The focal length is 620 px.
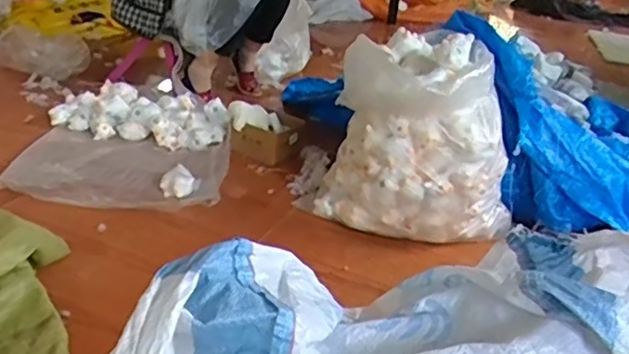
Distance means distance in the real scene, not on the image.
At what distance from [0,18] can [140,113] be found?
105.9 cm

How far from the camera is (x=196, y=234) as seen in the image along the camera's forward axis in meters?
1.46

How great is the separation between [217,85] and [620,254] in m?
1.70

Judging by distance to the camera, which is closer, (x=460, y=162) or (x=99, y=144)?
(x=460, y=162)

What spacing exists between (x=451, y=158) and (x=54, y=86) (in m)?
1.41

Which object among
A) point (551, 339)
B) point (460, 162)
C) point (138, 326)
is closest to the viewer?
point (138, 326)

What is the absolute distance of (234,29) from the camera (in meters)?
1.85

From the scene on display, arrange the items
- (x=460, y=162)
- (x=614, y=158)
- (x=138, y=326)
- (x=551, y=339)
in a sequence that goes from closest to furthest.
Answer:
(x=138, y=326)
(x=551, y=339)
(x=460, y=162)
(x=614, y=158)

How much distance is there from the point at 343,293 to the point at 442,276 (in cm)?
44.0

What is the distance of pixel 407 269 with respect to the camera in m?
1.45

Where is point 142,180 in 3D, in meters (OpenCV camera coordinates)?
(-0.450, 0.008, 1.621)

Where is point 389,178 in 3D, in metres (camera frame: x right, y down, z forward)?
(0.169, 0.003, 1.400)

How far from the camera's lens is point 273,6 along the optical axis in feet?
6.63

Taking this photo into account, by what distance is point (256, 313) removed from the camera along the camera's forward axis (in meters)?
0.71

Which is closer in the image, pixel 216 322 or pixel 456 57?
pixel 216 322

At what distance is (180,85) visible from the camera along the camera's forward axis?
6.592 ft

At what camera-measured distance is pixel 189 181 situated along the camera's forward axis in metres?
1.56

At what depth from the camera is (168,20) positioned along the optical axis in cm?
193.9

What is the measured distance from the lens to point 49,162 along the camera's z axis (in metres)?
1.61

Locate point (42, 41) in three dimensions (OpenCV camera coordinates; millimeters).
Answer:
(-941, -470, 2143)

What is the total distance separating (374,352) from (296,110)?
4.573ft

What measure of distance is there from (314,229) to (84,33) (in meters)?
1.60

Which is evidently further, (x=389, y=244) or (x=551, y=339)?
(x=389, y=244)
